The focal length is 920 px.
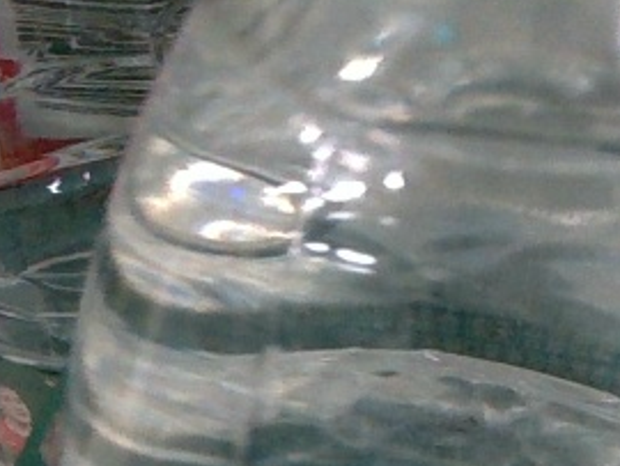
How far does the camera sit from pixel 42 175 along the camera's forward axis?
0.129m

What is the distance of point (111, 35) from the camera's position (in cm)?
12.3

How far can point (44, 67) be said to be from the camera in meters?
0.124

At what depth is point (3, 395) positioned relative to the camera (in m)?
0.151
